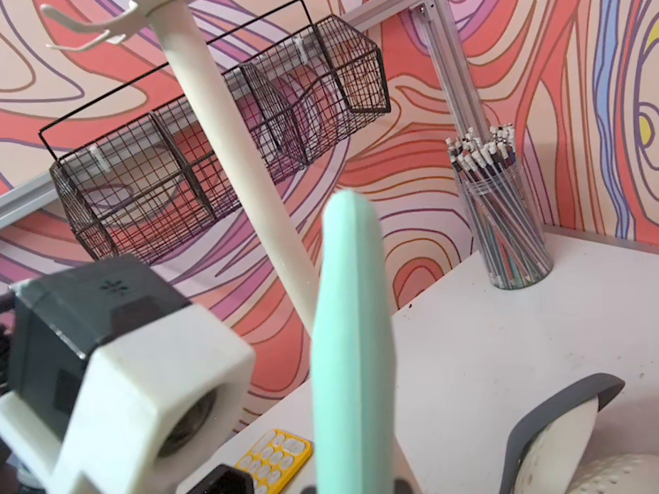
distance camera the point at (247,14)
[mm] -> 627
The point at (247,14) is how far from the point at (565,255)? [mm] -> 520
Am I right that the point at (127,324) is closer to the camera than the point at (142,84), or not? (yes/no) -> Yes.
